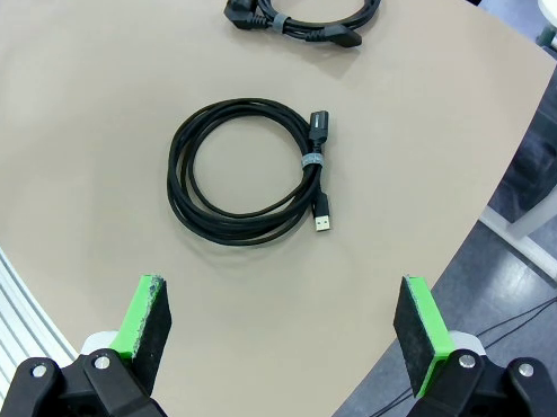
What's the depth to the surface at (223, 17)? 18.2 inches
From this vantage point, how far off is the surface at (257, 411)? 12.3 inches
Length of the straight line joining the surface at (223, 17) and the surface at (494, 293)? 44.2 inches
